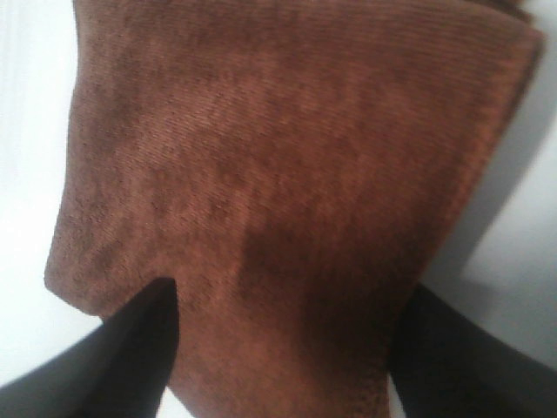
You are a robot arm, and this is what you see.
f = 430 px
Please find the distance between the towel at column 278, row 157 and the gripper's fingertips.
41 millimetres
